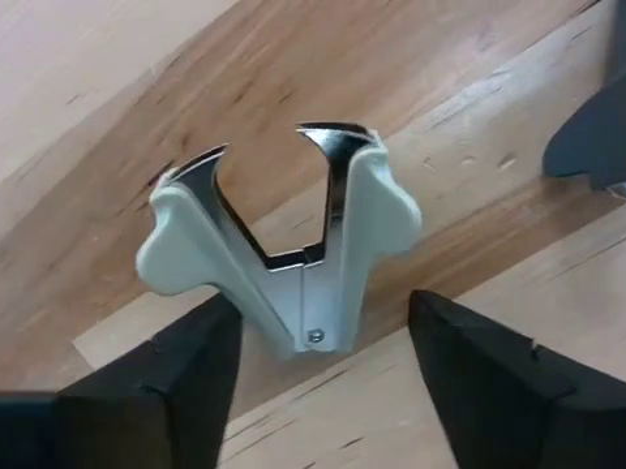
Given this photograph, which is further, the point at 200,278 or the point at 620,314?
the point at 620,314

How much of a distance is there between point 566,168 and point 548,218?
0.013m

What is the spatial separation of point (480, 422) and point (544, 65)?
7.6cm

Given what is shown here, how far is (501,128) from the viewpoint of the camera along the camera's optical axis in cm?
9.9

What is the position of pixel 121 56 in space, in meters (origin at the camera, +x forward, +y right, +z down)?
(0.096, -0.045, -0.042)

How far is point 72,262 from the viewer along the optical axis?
0.107 metres

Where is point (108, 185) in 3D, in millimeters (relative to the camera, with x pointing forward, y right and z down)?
(102, -51, -12)

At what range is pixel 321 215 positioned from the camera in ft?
0.341

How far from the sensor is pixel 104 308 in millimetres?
110

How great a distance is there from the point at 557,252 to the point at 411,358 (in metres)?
0.044

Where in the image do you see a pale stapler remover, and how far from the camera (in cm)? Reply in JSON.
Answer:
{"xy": [278, 261], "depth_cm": 9.0}

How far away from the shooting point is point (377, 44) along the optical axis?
0.095 m

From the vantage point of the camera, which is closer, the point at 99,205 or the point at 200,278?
the point at 200,278

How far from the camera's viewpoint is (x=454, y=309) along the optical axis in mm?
91

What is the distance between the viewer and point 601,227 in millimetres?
104

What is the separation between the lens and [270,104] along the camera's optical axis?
0.098 metres

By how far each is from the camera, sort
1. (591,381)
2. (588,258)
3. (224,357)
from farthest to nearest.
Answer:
(588,258) > (224,357) > (591,381)

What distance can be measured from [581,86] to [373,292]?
6.6cm
